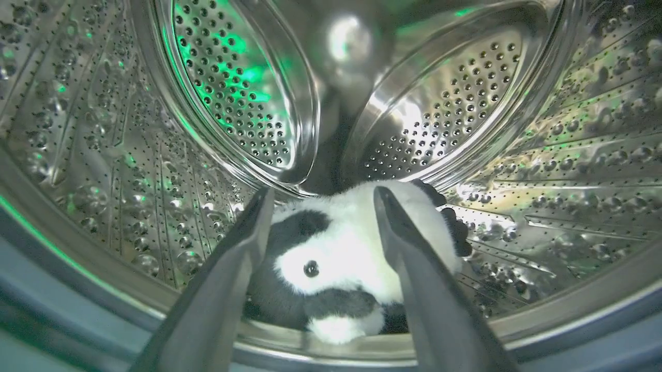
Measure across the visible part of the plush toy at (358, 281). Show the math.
Physical size ≈ 11.8 cm
Edge pixels: (341, 192), (369, 336)
Size in pixels = √((369 - 341)² + (336 - 192)²) = 147 px
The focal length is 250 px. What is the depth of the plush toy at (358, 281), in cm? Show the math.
Distance from the camera = focal length · physical size / size in pixels = 250 · 11.8 / 147 = 20.1 cm
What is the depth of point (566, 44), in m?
0.29
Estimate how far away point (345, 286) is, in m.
0.20
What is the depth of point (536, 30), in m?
0.31
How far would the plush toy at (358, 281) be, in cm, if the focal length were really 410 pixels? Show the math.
Distance from the camera = focal length · physical size / size in pixels = 410 · 11.8 / 147 = 32.9 cm
